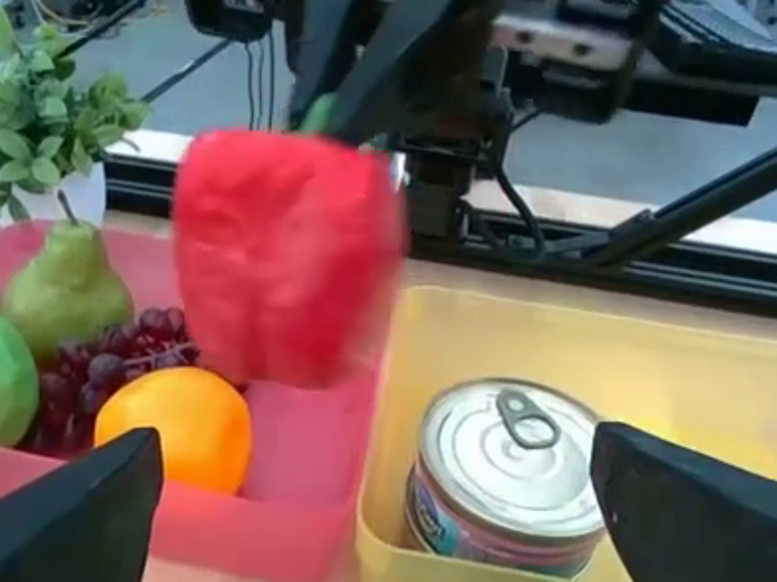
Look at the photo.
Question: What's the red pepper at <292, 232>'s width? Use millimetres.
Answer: around 67 mm

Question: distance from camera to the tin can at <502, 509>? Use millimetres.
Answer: around 238 mm

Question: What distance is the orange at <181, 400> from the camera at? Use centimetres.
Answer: around 29.6 cm

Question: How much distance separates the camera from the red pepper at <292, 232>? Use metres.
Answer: around 0.176 m

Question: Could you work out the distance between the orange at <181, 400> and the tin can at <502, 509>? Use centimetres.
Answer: around 14.8 cm

